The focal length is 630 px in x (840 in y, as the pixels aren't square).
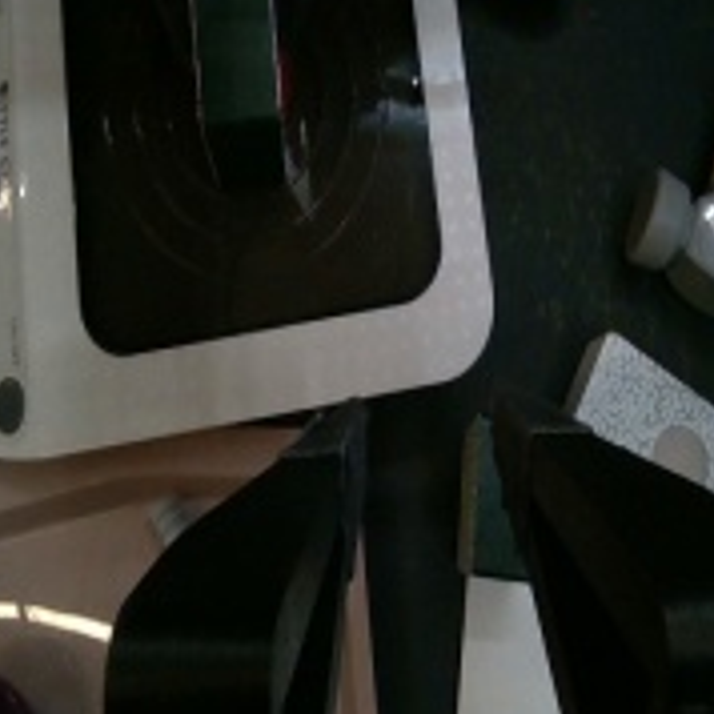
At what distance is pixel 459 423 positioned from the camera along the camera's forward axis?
0.244m

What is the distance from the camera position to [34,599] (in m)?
0.241

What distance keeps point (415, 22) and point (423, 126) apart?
0.104 ft

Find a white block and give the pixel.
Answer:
[683, 427]

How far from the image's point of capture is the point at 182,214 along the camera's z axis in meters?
0.231

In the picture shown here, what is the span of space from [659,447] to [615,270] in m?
0.056

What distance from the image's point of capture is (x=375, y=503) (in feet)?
0.793

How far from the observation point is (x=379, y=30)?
9.32 inches

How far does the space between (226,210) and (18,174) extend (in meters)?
0.074

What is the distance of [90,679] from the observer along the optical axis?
9.33 inches

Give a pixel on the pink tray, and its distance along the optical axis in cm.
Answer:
(50,563), 24.2 cm

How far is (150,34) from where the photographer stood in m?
0.241

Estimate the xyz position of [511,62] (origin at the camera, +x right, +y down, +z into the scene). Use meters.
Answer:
(0.065, -0.093, 0.260)

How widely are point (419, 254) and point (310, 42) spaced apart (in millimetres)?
74

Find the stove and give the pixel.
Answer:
(443, 202)

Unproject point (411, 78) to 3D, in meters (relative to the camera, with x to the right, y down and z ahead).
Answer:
(0.020, -0.078, 0.233)

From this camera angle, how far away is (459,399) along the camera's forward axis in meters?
0.244
